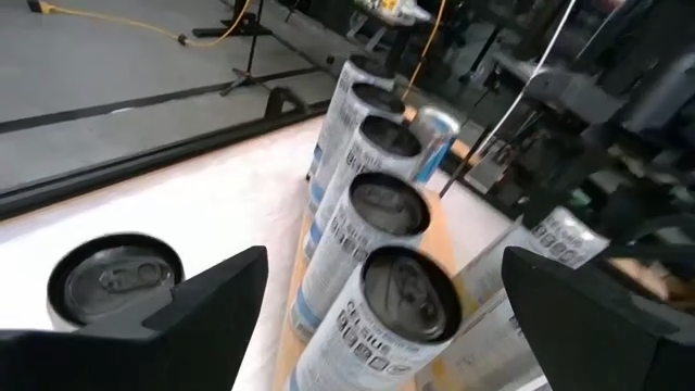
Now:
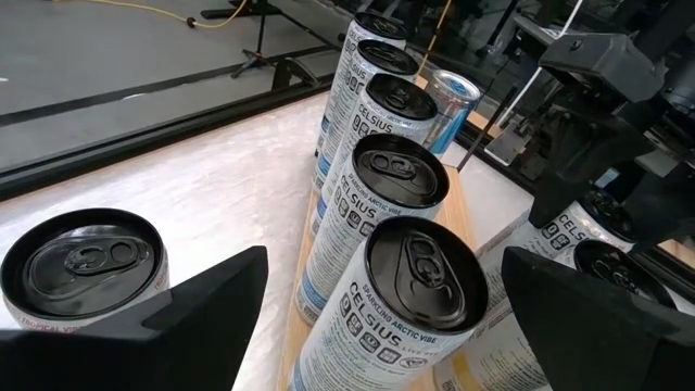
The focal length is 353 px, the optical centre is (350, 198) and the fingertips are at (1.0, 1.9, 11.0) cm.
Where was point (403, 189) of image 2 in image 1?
[392, 220]
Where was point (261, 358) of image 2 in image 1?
[254, 372]
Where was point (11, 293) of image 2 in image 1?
[56, 308]
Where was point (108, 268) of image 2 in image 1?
[137, 287]
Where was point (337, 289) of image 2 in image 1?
[334, 307]
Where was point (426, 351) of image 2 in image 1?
[410, 359]
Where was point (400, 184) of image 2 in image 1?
[389, 215]
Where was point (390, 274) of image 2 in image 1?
[381, 293]
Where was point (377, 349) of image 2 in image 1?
[369, 358]
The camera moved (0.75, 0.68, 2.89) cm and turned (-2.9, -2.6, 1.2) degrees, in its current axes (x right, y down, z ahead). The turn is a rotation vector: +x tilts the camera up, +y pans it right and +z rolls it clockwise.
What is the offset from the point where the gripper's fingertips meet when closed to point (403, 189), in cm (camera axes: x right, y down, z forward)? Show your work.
In image 1: (392, 220)
Lens distortion: small
Corrected for the turn = (392, 220) rotated by (2.9, 2.6, -1.2) degrees = (409, 201)
Parallax in y = 201 - 189 = 12 px
Pixels from centre = 201 - 198 = 3 px
Depth = (focal length * move down - pixels from centre * move ahead) / parallax = (353 * 0.68 - 3 * 2.89) / 12 = (240.04 - 8.67) / 12 = 231.37 / 12 = 19.3 cm
Right of the camera = (x - centre x) * depth / focal length = (403 - 350) * 19.3 / 353 = 2.9 cm
Down from the camera = (y - centre y) * depth / focal length = (189 - 198) * 19.3 / 353 = -0.5 cm
Offset = (right, down, depth) - fingertips = (2.9, -0.5, 19.3) - (1.0, 1.9, 11.0) = (1.9, -2.4, 8.3) cm
Would closing now pinch that exact spot? no
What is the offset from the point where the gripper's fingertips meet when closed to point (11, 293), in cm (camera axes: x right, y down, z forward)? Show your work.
In image 1: (56, 308)
Lens distortion: small
Corrected for the turn = (56, 308) rotated by (2.9, 2.6, -1.2) degrees = (88, 291)
Parallax in x = 88 - 11 = 77 px
Pixels from centre = 88 - 350 = -262 px
Depth = (focal length * move right - pixels from centre * move ahead) / parallax = (353 * 0.75 - (-262) * 2.89) / 77 = (264.75 - (-757.18)) / 77 = 1021.93 / 77 = 13.3 cm
Right of the camera ~ -13.0 cm
Down from the camera ~ 3.6 cm
Offset = (right, down, depth) - fingertips = (-13.0, 3.6, 13.3) - (1.0, 1.9, 11.0) = (-14.0, 1.7, 2.3) cm
Would closing now pinch that exact spot? no
